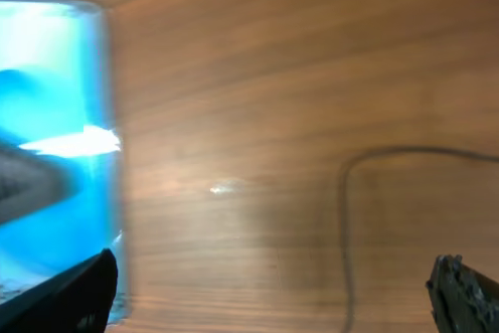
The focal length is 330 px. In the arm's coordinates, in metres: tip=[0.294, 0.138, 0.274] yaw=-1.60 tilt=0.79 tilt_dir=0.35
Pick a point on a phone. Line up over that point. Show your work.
Phone: at (65, 231)
Where the gripper would land: (367, 256)
Gap right in the image ~ -0.096 m
Gap up in the image ~ 0.011 m
Image right, in the arm's axes = (cos(yaw), sin(yaw)) = (cos(-1.60), sin(-1.60)) = (-0.029, -1.000)
Image up, in the arm's axes = (-sin(yaw), cos(yaw)) = (1.000, -0.029)
Move = gap right * image right + gap up * image up = -0.096 * (-0.029, -1.000) + 0.011 * (1.000, -0.029) = (0.014, 0.096) m
Goal = tip + move = (0.294, 0.138) + (0.014, 0.096) = (0.308, 0.234) m
Distance to move = sqrt(0.014**2 + 0.096**2) = 0.097 m
Lined up already (within 0.02 m)? 0.097 >= 0.02, so no
